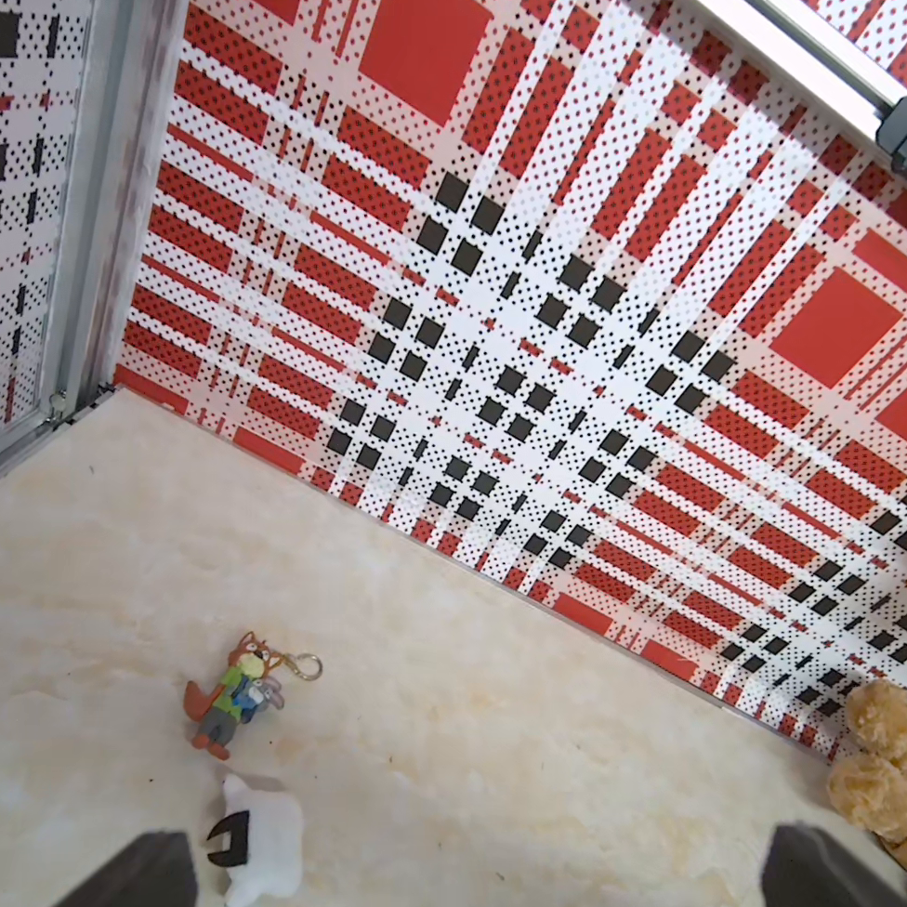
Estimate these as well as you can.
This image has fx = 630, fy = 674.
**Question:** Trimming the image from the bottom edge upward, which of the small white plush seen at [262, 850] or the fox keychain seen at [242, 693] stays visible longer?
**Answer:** the fox keychain

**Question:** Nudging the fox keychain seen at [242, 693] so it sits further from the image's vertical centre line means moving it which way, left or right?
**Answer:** left

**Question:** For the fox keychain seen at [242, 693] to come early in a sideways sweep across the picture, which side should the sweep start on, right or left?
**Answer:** left

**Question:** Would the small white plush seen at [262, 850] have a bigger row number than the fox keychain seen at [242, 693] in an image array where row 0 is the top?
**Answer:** yes

